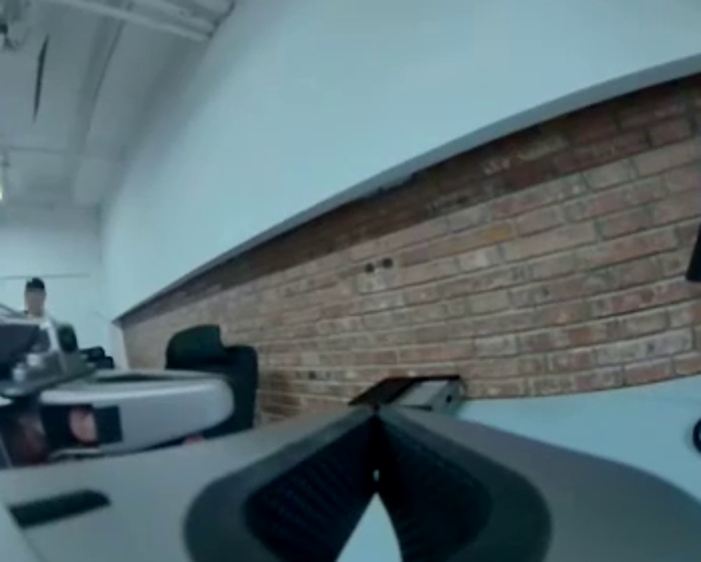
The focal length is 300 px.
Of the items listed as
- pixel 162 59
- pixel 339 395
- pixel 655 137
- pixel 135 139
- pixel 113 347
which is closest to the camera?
pixel 655 137

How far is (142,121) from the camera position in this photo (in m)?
2.181

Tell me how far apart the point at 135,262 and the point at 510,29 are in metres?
2.837

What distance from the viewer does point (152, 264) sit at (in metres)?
1.969

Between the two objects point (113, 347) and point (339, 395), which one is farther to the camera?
point (113, 347)

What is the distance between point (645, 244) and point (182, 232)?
1921 millimetres

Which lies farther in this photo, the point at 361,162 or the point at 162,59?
the point at 162,59

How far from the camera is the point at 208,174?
1342 mm

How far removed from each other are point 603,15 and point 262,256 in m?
1.382

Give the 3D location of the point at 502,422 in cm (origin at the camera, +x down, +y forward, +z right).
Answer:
(32.4, 60.0, 33.4)

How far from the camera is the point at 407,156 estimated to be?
690 millimetres

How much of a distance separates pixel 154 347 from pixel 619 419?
10.462ft

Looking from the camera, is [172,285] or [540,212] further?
[172,285]

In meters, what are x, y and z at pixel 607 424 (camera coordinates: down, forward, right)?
(0.286, 0.432, 0.480)

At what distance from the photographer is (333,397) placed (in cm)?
111.1

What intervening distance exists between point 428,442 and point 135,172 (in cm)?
302.1

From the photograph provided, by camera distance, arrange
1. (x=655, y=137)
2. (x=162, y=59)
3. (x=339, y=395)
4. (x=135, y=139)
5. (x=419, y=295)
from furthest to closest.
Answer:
(x=135, y=139), (x=162, y=59), (x=339, y=395), (x=419, y=295), (x=655, y=137)

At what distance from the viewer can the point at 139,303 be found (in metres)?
2.341

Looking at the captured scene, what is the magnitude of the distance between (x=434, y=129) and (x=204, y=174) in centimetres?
118.2

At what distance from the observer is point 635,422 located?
395 mm

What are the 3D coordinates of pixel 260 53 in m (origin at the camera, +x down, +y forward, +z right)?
(-0.938, 1.053, -0.397)

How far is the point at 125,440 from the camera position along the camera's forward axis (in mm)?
128

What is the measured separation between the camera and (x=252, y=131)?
1.095 meters
